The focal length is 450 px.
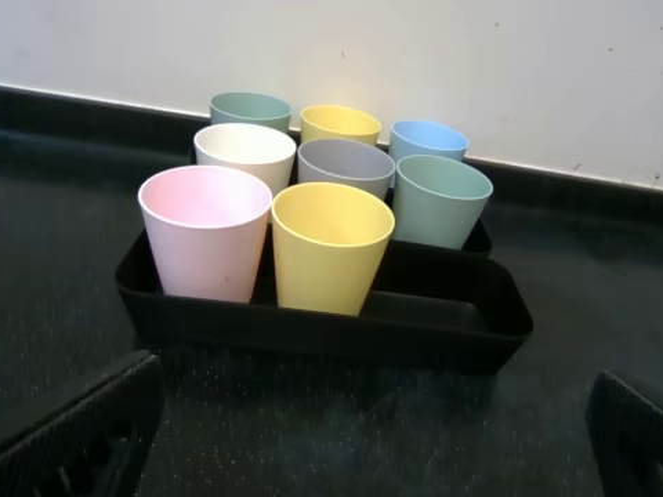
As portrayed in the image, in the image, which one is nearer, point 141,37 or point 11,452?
point 11,452

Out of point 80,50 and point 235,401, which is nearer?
point 235,401

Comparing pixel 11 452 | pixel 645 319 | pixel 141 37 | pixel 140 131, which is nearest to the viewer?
pixel 11 452

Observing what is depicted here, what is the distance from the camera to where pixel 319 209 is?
0.991ft

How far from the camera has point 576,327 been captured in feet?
1.157

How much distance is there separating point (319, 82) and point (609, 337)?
357mm

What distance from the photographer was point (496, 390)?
0.946ft

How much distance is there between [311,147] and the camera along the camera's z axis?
0.356m

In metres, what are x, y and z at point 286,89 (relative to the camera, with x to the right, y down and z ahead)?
(-0.046, -0.165, 0.466)

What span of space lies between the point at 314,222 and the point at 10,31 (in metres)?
0.391

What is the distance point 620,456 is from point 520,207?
472 mm

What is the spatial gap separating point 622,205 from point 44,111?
0.652m

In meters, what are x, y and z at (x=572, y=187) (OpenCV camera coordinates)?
(0.278, -0.071, 0.500)

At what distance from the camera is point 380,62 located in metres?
0.447

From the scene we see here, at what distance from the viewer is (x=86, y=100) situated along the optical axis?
0.478 metres

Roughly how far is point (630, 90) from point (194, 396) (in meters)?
0.505

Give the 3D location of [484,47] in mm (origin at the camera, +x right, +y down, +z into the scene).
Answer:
(152, -199, 435)

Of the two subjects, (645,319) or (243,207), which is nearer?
(243,207)

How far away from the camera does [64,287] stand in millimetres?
317

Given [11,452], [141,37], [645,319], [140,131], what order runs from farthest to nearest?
[140,131] → [141,37] → [645,319] → [11,452]

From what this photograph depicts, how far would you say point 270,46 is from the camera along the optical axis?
444 millimetres

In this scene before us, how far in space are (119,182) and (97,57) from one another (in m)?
0.133

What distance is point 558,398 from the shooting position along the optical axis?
0.945 ft
